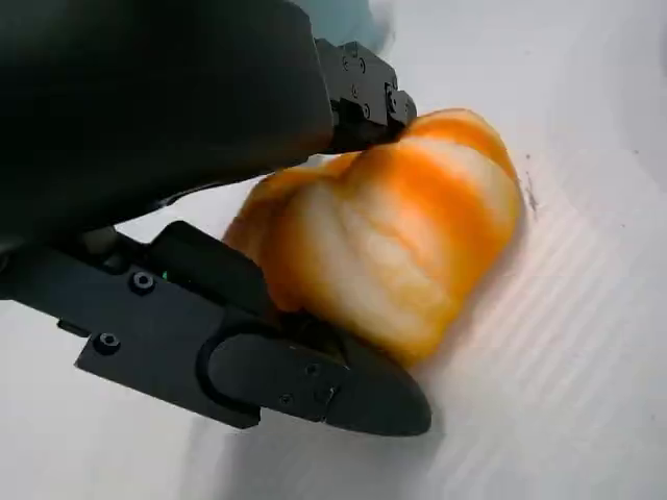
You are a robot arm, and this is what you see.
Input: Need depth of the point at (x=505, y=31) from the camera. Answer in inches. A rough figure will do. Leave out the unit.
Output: 7
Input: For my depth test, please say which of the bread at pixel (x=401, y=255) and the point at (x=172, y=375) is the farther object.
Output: bread at pixel (x=401, y=255)
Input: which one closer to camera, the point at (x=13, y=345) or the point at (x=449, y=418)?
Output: point at (x=449, y=418)
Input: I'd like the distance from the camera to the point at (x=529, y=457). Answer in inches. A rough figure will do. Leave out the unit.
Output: 4
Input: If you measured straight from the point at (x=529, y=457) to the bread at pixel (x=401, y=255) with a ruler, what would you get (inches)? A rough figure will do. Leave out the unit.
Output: 2
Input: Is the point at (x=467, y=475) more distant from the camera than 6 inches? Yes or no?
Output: No
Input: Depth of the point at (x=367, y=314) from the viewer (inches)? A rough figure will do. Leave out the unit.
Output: 4
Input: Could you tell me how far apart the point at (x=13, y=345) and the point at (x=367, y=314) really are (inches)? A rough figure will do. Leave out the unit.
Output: 14
